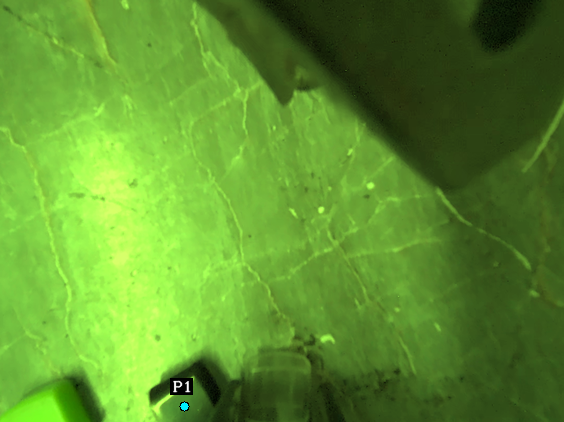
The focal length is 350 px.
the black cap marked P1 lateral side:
Left
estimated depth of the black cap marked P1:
9 cm
